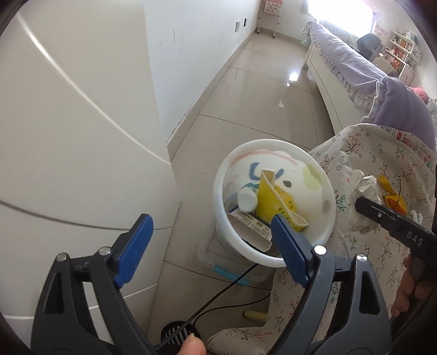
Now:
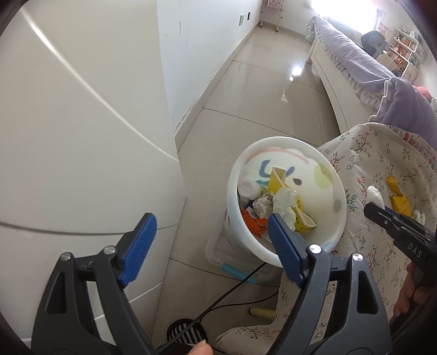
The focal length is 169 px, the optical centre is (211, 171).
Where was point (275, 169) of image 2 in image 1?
[263, 172]
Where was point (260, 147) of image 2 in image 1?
[247, 150]
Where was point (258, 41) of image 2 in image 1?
[255, 47]
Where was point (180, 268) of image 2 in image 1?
[174, 270]
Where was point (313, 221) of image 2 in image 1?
[306, 220]
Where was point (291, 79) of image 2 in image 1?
[287, 85]
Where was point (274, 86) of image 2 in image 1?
[269, 91]
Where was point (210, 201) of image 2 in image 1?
[204, 205]
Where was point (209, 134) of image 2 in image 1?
[204, 139]
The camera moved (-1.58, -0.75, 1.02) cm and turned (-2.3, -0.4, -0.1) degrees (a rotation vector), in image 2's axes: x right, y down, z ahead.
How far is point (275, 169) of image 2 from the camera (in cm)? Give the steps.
Match in image 1: (263, 172)
Lens distortion: small
With the camera's turn undone = (263, 172) rotated by (2.3, 0.4, 0.1) degrees = (264, 165)
Parallax in x = 264 − 275 = -11 px
Pixels from centre = 264 − 211 = 53 px
Depth = (focal length × move right − pixels from centre × move ahead) / parallax = (169 × (-1.58) − 53 × 1.02) / (-11) = (-267.02 − 54.06) / (-11) = -321.08 / (-11) = 29.2 cm
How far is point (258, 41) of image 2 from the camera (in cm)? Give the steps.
Match in image 1: (255, 47)
Lens distortion: too large to triangulate
Depth by eye ≈ 132.2 cm
